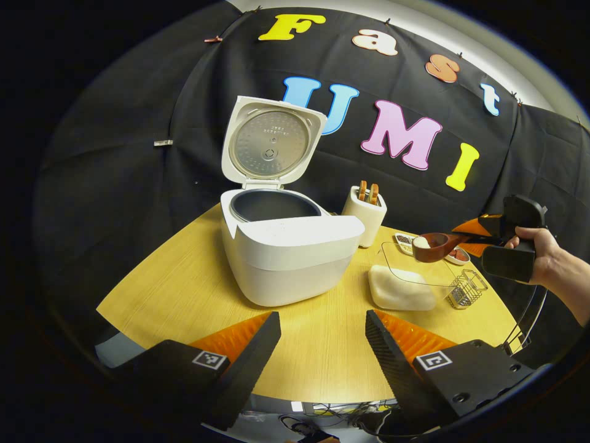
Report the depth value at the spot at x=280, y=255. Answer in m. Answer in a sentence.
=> The z-distance from the camera to the spot at x=280, y=255 is 0.267 m.
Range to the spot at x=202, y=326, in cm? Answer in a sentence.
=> The camera sees the spot at x=202, y=326 at a depth of 26.8 cm.
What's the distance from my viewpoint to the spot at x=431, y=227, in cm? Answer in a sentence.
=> Seen from the camera, the spot at x=431, y=227 lies at a depth of 85.7 cm.
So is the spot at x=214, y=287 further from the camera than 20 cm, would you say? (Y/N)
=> Y.
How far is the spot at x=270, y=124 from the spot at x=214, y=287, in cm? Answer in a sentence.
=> In the real scene, the spot at x=270, y=124 and the spot at x=214, y=287 are separated by 42.1 cm, point to point.
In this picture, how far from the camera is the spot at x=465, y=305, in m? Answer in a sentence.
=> The distance from the camera to the spot at x=465, y=305 is 0.359 m.
